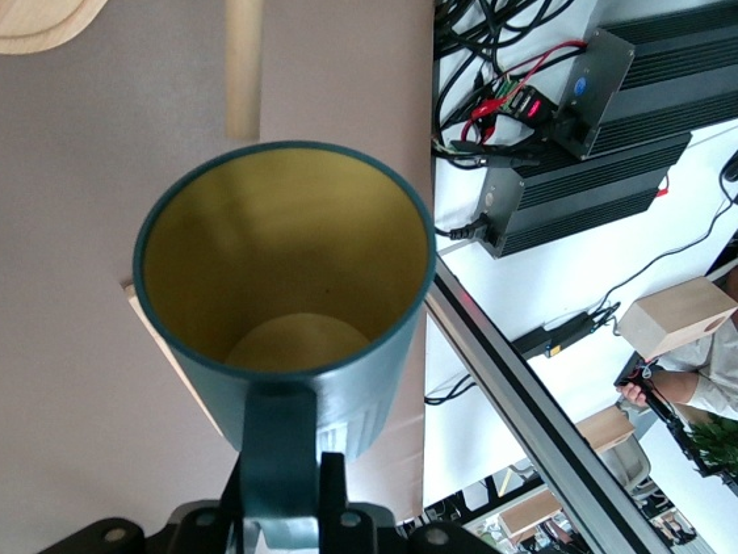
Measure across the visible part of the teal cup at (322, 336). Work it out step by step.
Real span ≈ 10.6 cm
Endpoints: (231, 152), (374, 439)
Span in pixels = √((374 - 231)² + (439 - 152)²) = 321 px
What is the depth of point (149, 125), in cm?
38.6
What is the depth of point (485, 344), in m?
0.535
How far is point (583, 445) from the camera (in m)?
0.458
